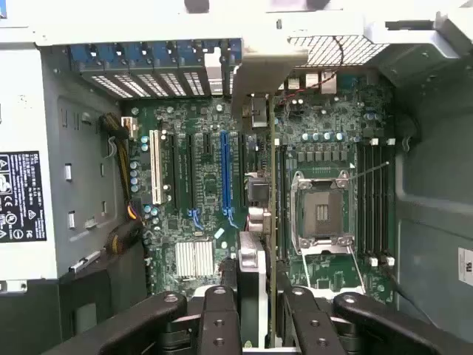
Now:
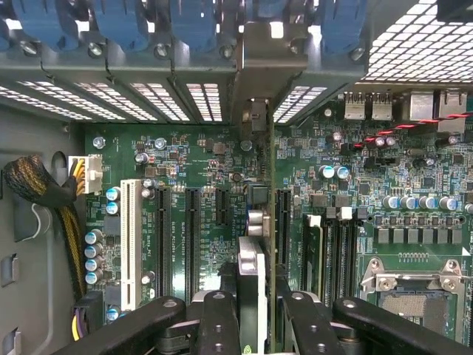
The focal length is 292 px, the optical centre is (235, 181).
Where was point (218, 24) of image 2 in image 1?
[195, 49]
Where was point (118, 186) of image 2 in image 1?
[147, 134]
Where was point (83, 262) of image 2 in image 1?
[129, 179]
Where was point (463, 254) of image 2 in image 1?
[351, 166]
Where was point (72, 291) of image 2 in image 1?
[123, 196]
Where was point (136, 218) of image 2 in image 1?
[159, 152]
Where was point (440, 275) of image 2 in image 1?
[336, 179]
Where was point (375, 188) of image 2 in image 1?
[296, 130]
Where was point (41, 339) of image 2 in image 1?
[113, 214]
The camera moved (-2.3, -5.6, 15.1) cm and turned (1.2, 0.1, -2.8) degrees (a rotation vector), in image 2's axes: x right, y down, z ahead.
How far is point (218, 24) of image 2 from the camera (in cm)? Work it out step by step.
Match in image 1: (195, 49)
Lens distortion: small
Corrected for the turn = (195, 49) rotated by (-1.2, -0.1, 2.8) degrees = (201, 54)
Shift in y = 54 - 24 = 30 px
Pixels from centre = 54 - 181 = -127 px
Depth = (focal length × move down - pixels from centre × move ahead) / shift = (292 × (-5.6) - (-127) × 15.1) / 30 = (-1635.2 - (-1917.7)) / 30 = 282.5 / 30 = 9.4 cm
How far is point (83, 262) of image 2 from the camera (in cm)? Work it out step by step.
Match in image 1: (129, 179)
Lens distortion: small
Corrected for the turn = (129, 179) rotated by (-1.2, -0.1, 2.8) degrees = (129, 180)
Shift in y = 180 - 262 = -82 px
Pixels from centre = 180 - 181 = -1 px
Depth = (focal length × move down - pixels from centre × move ahead) / shift = (292 × (-5.6) - (-1) × 15.1) / (-82) = (-1635.2 - (-15.1)) / (-82) = -1620.1 / (-82) = 19.8 cm
